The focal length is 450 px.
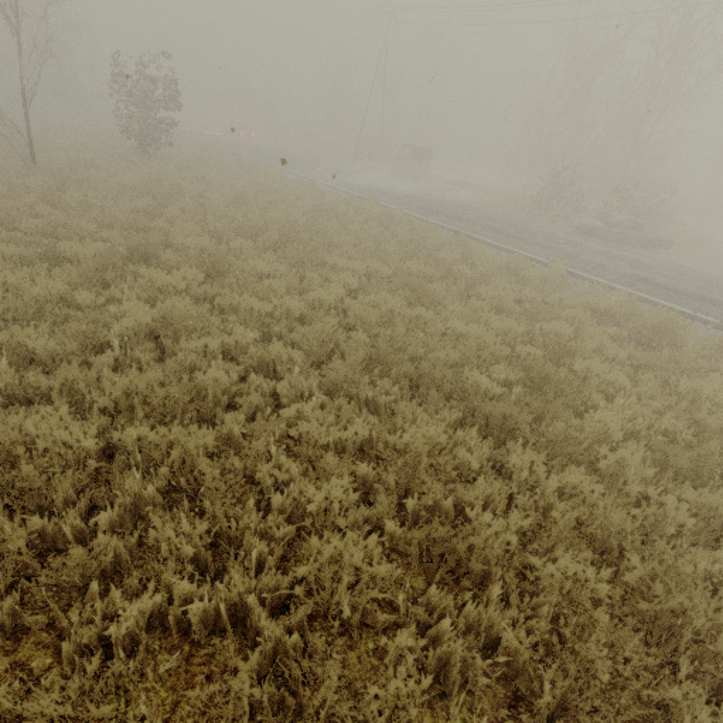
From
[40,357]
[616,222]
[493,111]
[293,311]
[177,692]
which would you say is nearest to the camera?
[177,692]

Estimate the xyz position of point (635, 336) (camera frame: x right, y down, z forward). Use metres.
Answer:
(5.83, -0.55, 9.95)

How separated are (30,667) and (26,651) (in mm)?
120

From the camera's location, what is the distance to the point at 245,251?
10245 mm

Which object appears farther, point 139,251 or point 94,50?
point 94,50

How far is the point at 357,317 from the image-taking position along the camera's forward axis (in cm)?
782

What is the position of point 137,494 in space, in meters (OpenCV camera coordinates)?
(-1.92, 1.13, 3.78)

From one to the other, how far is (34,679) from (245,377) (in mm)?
4003

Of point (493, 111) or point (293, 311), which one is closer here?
point (293, 311)

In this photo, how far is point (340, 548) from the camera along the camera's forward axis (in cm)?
320

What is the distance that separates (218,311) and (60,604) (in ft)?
17.4

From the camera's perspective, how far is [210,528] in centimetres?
386

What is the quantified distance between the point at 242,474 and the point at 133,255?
6.51 m

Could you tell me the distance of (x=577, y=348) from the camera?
8175 millimetres

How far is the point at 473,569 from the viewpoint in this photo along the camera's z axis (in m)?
3.56

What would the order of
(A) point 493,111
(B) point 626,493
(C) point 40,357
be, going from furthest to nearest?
(A) point 493,111
(C) point 40,357
(B) point 626,493

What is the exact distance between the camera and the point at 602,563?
438 cm

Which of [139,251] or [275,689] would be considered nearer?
[275,689]

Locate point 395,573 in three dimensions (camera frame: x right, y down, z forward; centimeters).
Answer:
(27, 173, 371)

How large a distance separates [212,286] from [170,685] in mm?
6651

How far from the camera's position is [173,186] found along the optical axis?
51.6 ft
